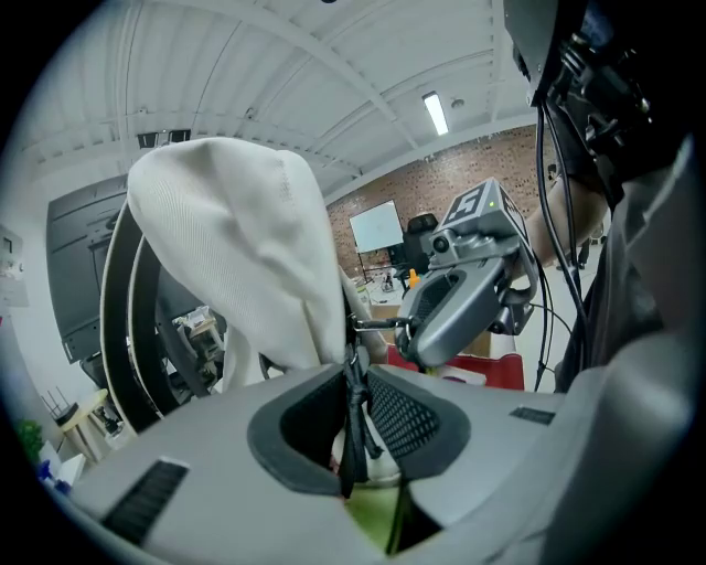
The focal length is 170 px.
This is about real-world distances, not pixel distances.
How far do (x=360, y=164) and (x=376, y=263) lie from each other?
278.5cm

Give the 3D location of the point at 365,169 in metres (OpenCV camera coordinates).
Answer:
(0.372, -3.122, 4.234)

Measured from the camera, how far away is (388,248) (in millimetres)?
4046

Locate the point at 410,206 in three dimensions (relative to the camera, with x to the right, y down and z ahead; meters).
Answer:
(1.491, -1.859, 3.956)

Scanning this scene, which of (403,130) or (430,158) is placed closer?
(403,130)

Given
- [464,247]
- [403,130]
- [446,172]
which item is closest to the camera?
[464,247]

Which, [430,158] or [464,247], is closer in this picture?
[464,247]

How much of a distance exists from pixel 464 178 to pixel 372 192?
2.399 metres

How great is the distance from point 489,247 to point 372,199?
483.3 centimetres

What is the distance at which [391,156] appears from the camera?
146.99 inches

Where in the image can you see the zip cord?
(354, 408)

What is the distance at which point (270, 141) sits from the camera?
2152 mm

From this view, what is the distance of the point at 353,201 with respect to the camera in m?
4.722

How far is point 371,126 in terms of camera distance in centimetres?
250.0

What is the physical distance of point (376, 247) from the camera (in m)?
4.136

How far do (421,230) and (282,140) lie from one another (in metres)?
2.714

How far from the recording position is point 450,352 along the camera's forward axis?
103 mm

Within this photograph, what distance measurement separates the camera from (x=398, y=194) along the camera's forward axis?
13.142 ft
